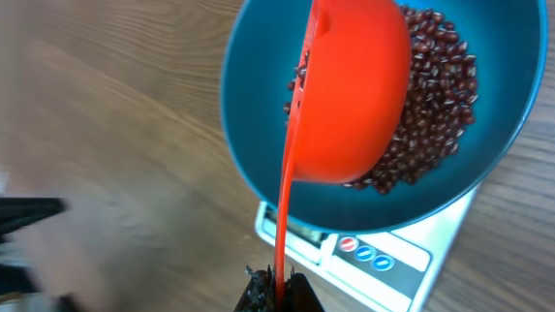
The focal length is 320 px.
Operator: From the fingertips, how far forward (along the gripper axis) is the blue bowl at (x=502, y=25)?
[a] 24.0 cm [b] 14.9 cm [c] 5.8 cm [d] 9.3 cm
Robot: [d] 9.3 cm
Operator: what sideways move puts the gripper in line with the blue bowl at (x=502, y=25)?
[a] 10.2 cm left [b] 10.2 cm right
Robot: [b] 10.2 cm right
